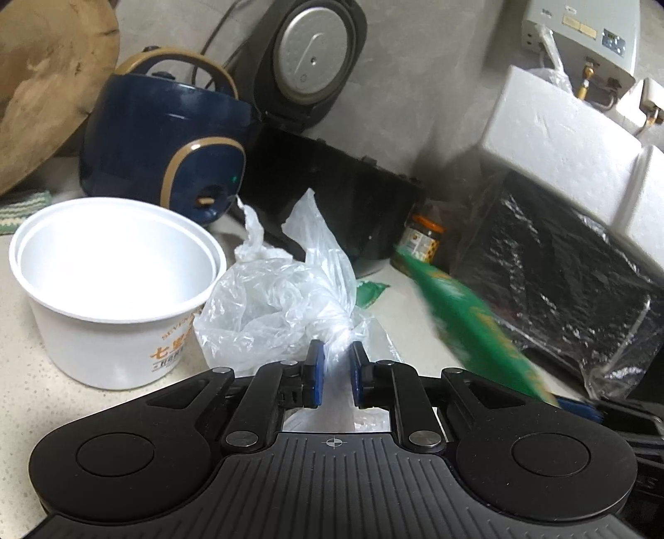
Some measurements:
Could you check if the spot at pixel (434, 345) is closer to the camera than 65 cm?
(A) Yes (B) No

(A) Yes

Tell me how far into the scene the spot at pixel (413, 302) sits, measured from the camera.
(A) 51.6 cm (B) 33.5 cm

(A) 51.6 cm

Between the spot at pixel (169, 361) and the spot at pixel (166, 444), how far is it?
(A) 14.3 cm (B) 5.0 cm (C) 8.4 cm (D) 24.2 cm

(A) 14.3 cm

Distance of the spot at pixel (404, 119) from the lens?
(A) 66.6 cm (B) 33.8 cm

(A) 66.6 cm

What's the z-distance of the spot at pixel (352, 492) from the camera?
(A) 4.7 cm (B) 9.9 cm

(A) 4.7 cm

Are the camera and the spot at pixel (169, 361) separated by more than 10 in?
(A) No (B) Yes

(A) No

